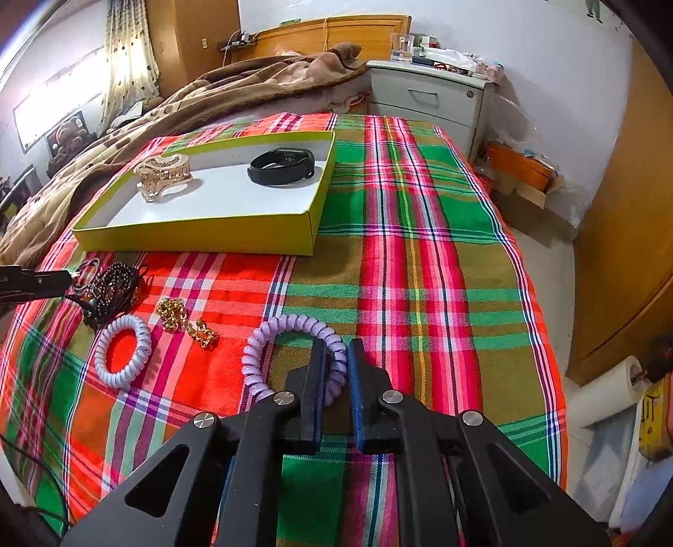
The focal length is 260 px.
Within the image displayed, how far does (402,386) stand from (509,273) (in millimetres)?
111

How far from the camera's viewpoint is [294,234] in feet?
0.50

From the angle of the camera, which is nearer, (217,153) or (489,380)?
(489,380)

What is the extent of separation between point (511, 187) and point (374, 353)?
106.1cm

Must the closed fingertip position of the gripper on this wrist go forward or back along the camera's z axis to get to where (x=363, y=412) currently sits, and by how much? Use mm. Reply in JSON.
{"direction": "back", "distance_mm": 56}

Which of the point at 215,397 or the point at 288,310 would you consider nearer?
the point at 215,397

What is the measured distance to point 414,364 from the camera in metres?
0.12

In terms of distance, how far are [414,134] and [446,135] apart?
57 millimetres

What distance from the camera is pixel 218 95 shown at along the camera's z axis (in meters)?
0.52

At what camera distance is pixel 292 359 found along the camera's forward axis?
12.5 cm

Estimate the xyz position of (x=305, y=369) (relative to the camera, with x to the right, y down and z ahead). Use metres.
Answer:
(-0.011, 0.034, 0.096)

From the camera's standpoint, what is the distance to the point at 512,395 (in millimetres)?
103

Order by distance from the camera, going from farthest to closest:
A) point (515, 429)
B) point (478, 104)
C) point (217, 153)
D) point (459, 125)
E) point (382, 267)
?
point (459, 125), point (478, 104), point (217, 153), point (382, 267), point (515, 429)

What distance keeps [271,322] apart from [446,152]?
0.28 metres

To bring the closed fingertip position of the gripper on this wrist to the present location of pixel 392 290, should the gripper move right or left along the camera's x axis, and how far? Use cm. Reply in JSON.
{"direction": "right", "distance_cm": 3.3}

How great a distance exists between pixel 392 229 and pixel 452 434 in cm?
14.4

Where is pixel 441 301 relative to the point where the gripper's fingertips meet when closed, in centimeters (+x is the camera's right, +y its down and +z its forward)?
(6.1, -2.5, 1.3)

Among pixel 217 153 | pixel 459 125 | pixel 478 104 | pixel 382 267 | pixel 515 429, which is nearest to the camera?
pixel 515 429

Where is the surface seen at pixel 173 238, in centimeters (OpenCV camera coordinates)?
(-11.7, -3.2, 16.1)

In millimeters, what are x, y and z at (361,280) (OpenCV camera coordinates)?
(16, -1, 154)

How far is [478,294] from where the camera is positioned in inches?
5.63

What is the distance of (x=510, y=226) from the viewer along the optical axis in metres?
0.93

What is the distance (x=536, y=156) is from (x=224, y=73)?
159.9 centimetres

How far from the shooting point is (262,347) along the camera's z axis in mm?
129

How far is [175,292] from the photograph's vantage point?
0.505ft

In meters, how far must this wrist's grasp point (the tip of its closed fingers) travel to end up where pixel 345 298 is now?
0.03

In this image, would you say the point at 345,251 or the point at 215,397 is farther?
the point at 345,251
